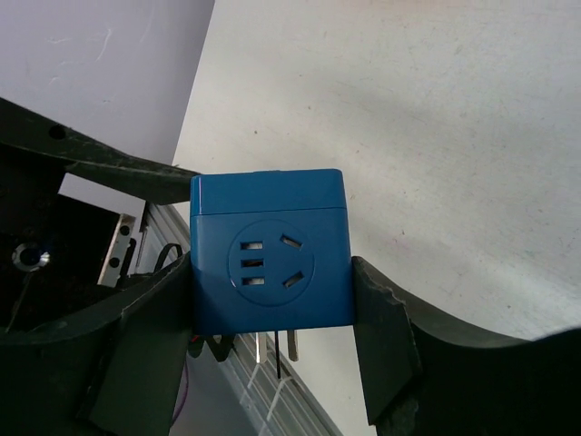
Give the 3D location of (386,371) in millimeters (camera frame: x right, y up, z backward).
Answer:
(25, -38, -92)

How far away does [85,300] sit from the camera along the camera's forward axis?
0.628ft

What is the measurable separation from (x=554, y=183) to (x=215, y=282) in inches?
8.78

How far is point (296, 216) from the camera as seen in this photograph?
0.429ft

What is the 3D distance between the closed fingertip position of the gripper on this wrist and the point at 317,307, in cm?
3.1

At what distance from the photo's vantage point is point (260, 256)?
0.127 metres

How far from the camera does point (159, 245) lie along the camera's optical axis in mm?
744

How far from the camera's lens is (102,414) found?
0.072 m

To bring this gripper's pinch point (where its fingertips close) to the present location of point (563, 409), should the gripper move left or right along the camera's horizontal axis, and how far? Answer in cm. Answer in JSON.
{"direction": "right", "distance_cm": 3.5}

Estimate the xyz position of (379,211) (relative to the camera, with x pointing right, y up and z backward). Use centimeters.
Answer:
(8.1, 1.1, -32.7)

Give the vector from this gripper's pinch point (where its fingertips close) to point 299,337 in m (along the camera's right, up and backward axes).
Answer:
(0.016, -0.111, -0.249)

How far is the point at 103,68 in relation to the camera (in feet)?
2.018

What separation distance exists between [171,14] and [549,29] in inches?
23.80

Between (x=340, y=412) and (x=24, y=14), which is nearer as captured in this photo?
(x=340, y=412)

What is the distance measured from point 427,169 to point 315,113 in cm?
15.9

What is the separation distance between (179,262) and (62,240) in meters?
0.109

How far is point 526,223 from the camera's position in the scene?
234mm

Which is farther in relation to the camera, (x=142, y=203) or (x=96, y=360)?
(x=142, y=203)

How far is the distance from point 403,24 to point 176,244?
462mm

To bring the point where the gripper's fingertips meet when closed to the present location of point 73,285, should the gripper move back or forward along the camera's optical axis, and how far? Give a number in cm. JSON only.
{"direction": "forward", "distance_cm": 3.9}

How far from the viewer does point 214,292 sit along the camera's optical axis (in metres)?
0.125

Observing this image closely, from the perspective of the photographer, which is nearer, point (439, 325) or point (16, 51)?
point (439, 325)

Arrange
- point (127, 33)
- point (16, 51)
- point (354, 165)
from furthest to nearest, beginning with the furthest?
1. point (127, 33)
2. point (16, 51)
3. point (354, 165)

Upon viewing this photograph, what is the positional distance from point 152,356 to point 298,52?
417 millimetres

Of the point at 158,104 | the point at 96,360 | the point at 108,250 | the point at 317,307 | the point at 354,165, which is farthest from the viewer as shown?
the point at 158,104

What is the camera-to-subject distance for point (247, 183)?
13.2cm

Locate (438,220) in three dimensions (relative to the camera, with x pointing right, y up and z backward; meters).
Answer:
(0.117, 0.002, -0.282)
